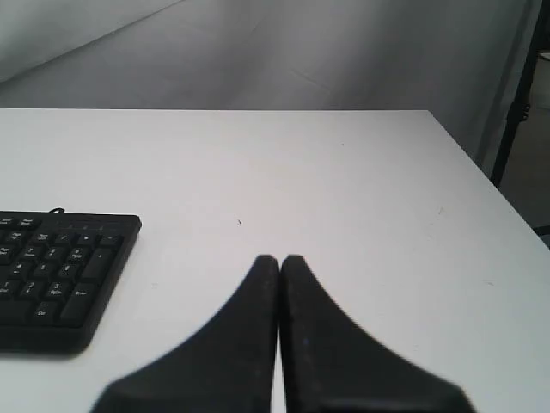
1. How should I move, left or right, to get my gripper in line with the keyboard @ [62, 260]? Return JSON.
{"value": "left"}
